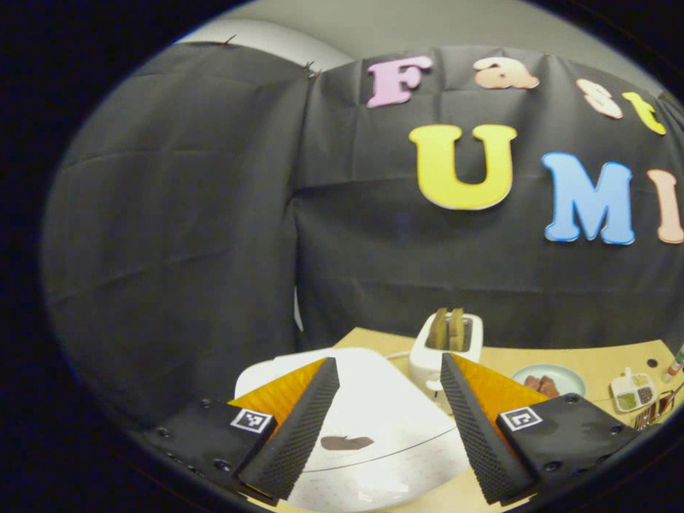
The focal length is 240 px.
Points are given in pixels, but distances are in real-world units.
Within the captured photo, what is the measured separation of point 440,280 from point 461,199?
0.309 meters

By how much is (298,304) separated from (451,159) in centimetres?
93.3

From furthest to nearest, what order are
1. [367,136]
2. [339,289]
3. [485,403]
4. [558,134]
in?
[339,289]
[367,136]
[558,134]
[485,403]

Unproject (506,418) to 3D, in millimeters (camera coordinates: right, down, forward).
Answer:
(55, 68, 49)

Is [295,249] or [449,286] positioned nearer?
[449,286]

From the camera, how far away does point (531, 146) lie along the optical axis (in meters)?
0.466

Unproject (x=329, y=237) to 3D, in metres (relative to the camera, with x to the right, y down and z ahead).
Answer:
(-0.050, -0.085, 0.909)

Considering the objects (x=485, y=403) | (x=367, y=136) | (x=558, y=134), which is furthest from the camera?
(x=367, y=136)

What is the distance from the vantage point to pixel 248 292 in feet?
2.705

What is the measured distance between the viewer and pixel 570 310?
462mm

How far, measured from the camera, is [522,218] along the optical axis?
21.07 inches

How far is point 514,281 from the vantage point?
581 mm

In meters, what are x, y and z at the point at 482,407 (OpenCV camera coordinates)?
(0.055, 0.073, 0.065)

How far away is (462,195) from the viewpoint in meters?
0.632

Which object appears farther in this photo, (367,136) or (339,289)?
(339,289)

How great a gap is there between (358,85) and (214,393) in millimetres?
1551

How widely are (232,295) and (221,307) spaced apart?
0.064 metres

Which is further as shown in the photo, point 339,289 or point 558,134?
point 339,289

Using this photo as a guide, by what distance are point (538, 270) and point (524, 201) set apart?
9.90 inches

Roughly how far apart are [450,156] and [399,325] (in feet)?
2.319

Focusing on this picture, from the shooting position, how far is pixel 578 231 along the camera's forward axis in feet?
1.398

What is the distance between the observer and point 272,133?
2.682 feet

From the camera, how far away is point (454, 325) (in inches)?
15.85
